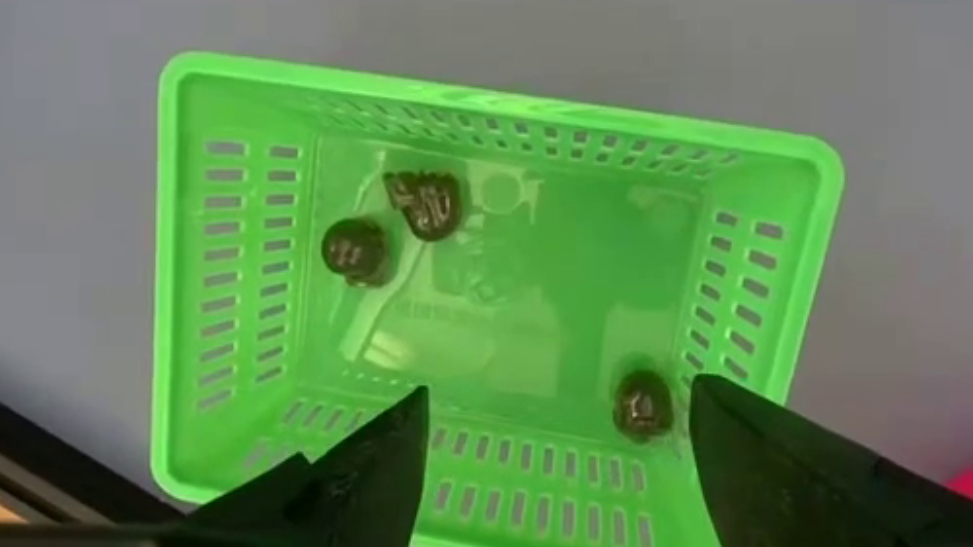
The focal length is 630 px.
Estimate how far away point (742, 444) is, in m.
0.085
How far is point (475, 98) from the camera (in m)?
0.136
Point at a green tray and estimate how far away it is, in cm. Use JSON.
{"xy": [250, 252], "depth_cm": 18.0}
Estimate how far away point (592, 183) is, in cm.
19.0
